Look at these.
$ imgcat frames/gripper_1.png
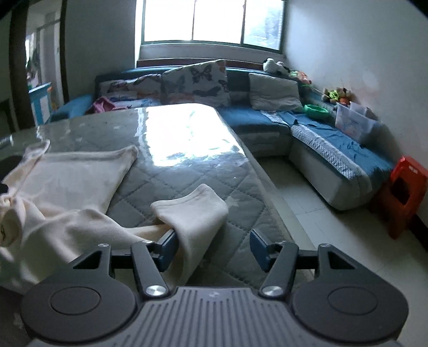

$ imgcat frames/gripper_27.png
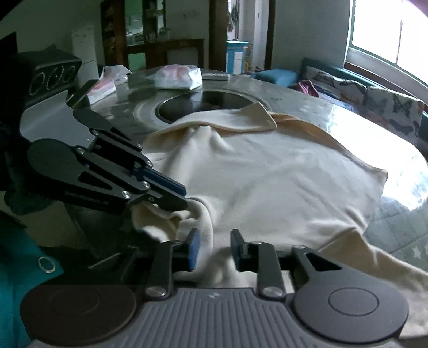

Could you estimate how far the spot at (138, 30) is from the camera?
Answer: 3579 mm
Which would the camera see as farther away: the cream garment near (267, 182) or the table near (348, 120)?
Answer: The table
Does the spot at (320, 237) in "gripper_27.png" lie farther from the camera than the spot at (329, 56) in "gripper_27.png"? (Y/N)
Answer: N
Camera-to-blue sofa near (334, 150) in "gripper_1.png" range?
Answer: 1213 mm
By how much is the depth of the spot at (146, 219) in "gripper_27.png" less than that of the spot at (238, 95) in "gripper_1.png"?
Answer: 1745 mm
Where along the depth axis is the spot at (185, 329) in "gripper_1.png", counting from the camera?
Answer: 41 mm
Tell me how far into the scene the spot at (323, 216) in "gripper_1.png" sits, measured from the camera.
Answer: 1203 mm
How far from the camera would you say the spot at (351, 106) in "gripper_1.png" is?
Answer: 1382 mm
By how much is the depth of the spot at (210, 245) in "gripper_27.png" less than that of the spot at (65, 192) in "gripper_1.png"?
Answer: 66 mm
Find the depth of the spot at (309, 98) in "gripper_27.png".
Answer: 538 mm
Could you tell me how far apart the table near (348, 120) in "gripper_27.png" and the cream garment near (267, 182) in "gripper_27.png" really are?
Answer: 402 mm
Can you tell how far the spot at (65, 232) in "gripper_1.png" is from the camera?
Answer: 143 mm
